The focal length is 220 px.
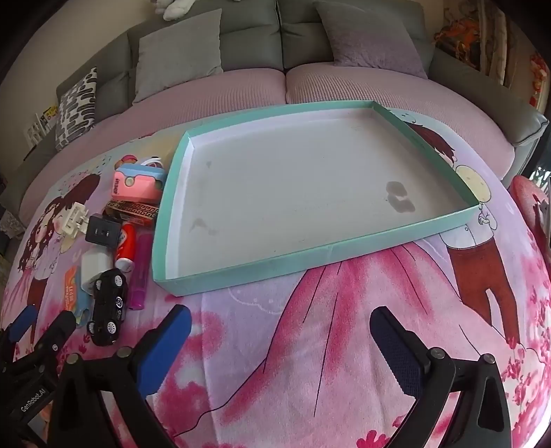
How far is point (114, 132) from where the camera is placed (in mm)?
491

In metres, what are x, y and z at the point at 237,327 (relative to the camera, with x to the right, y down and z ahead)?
(-0.026, 0.071, 0.135)

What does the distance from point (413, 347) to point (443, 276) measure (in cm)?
10.7

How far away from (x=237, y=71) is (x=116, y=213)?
0.728m

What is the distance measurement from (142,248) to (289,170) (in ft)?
0.558

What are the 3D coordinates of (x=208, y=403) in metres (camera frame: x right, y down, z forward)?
(-0.045, 0.116, 0.100)

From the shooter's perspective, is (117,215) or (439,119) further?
(439,119)

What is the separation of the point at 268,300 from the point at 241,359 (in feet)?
0.152

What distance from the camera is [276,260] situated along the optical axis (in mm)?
132

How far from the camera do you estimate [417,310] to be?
0.120 meters

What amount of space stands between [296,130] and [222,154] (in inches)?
4.07

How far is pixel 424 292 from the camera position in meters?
0.127

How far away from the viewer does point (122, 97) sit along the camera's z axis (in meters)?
0.762

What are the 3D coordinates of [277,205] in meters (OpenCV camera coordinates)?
(0.002, -0.016, 0.195)

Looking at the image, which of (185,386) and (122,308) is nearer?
(185,386)

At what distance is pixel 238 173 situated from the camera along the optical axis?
0.231 meters

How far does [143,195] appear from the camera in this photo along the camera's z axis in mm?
207

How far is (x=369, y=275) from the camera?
14.5cm

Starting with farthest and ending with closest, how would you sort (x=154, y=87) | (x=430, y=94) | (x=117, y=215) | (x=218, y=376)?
(x=154, y=87), (x=430, y=94), (x=117, y=215), (x=218, y=376)

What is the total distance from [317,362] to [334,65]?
0.820 meters

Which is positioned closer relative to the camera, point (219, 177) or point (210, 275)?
point (210, 275)

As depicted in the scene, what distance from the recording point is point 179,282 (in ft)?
0.437

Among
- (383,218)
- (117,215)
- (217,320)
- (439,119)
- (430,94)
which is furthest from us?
(430,94)
